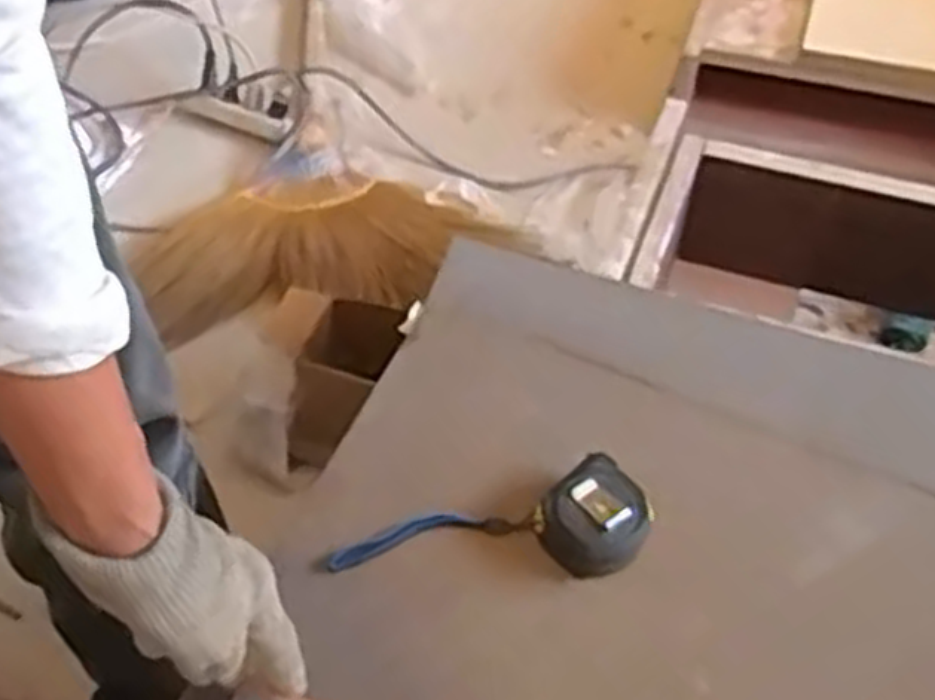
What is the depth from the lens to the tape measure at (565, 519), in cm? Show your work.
Edge pixels: (319, 571), (616, 462)
Real size across the view ~ 19.8 cm
Apparent size = sqrt((616 - 319)**2 + (571 - 462)**2) = 316 px
Focal length ~ 1090 px
Distance from the camera = focal length * real size / apparent size = 1090 * 19.8 / 316 = 68.3 cm
